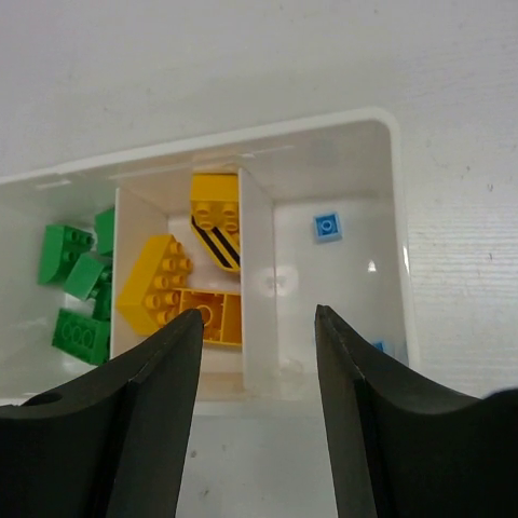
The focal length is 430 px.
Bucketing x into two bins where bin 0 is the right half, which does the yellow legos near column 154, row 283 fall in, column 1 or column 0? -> column 1
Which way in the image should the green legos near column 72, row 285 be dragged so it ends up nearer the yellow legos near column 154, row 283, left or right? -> right
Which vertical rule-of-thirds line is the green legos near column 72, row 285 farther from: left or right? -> right
